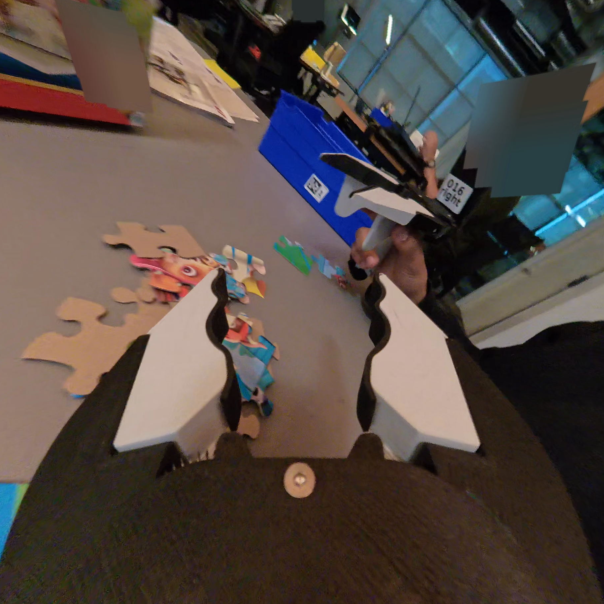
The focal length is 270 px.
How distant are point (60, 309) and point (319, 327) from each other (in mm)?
222

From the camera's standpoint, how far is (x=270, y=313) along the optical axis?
10.63 inches

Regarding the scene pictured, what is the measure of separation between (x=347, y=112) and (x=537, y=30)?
424.0 cm

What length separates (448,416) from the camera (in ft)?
0.215

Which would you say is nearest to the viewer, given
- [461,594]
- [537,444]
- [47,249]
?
[461,594]

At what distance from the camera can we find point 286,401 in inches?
8.76

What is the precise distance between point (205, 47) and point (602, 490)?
3.477 m

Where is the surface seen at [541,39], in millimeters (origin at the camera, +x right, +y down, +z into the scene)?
(3186, -3504, 3459)

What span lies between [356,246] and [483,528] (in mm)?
299

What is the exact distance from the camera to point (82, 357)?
0.149 m

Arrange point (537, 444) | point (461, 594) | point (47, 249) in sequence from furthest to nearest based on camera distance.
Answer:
1. point (47, 249)
2. point (537, 444)
3. point (461, 594)

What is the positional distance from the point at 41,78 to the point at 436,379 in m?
0.339

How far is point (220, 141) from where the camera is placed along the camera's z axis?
16.60 inches

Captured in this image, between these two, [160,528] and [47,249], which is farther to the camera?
[47,249]

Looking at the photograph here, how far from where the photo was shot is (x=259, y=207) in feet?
1.253

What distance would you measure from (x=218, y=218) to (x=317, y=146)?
10.00 inches

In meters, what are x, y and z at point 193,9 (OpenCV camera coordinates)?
(-0.836, -2.260, 2.023)

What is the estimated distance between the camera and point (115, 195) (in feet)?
0.761

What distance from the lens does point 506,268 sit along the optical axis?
410.1 centimetres

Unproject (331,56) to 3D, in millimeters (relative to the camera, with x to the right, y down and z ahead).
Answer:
(381, -3163, 3365)

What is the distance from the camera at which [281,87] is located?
7.682 ft

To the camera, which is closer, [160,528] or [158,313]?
[160,528]

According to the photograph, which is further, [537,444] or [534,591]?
[537,444]
